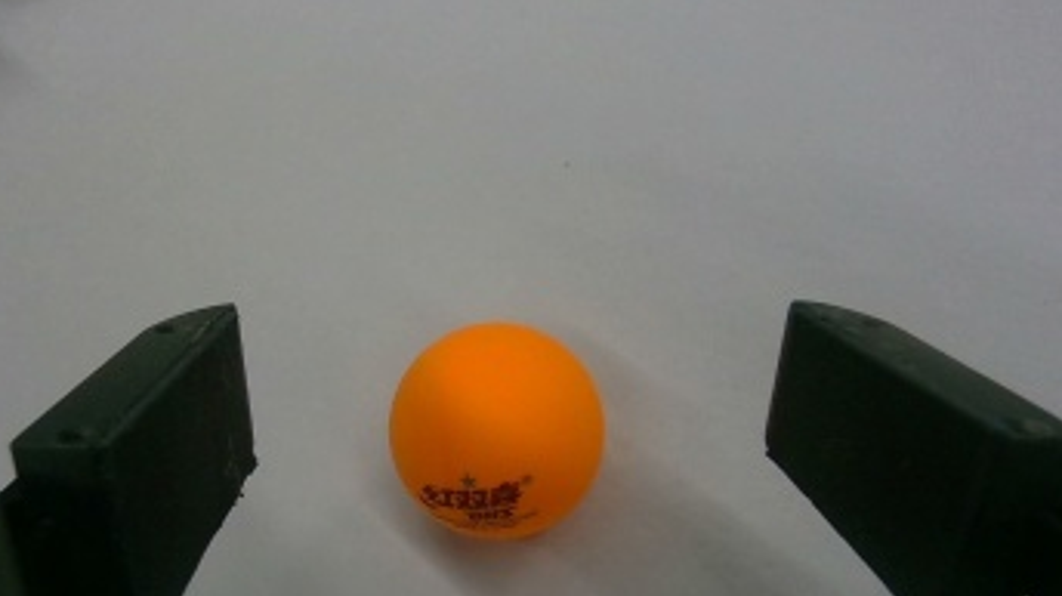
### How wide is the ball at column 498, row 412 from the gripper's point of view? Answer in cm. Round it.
4 cm

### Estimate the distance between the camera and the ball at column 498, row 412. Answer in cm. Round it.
11 cm

